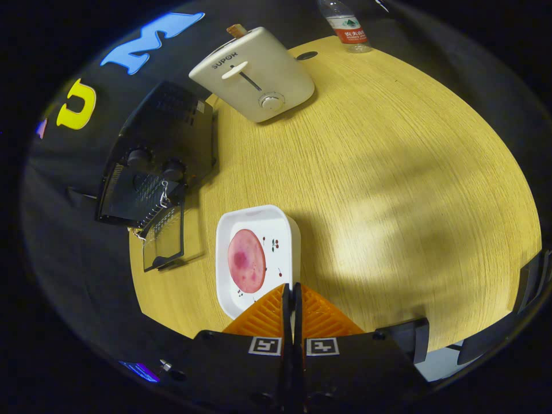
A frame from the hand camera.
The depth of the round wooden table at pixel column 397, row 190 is 149mm.
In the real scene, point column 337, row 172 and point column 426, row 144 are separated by 114mm, point to point.
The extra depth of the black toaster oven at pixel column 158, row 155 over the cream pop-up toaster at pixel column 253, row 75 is 55mm.
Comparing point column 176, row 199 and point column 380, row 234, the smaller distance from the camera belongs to point column 380, row 234.
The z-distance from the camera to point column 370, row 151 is 178mm.
